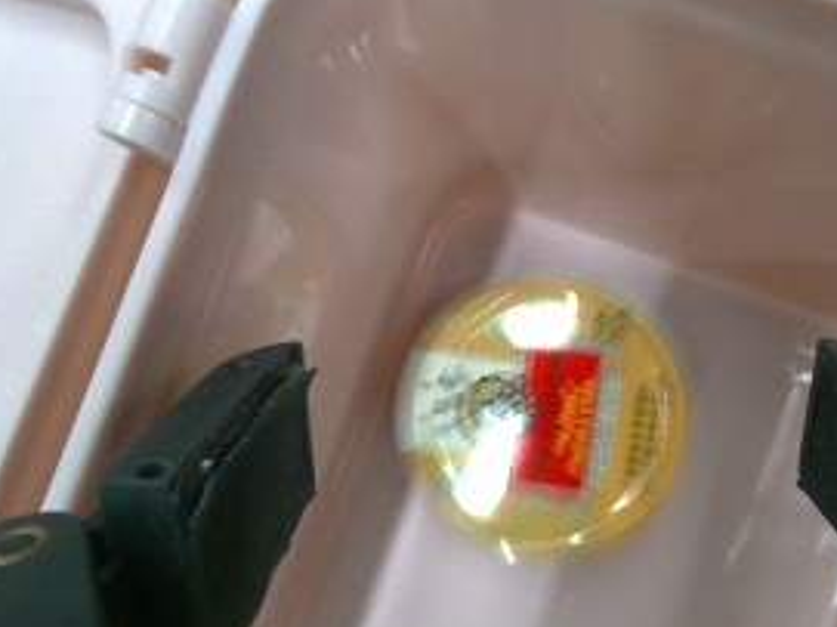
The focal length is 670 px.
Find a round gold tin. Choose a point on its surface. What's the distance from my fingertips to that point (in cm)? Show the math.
Where the fingertips would meet: pixel (545, 387), depth ≈ 11.4 cm
Round gold tin: pixel (538, 396), depth ≈ 16.6 cm
Ahead = object depth - fingertip depth = 16.6 - 11.4 = 5.2 cm
Right of the fingertips ≈ 0.3 cm
Down from the fingertips ≈ 0.6 cm
Distance = √(ahead² + right² + down²) = √(5.2² + 0.3² + 0.6²) = 5.2 cm
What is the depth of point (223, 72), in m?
0.08
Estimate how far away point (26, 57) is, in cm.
11.4
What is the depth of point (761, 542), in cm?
19.2
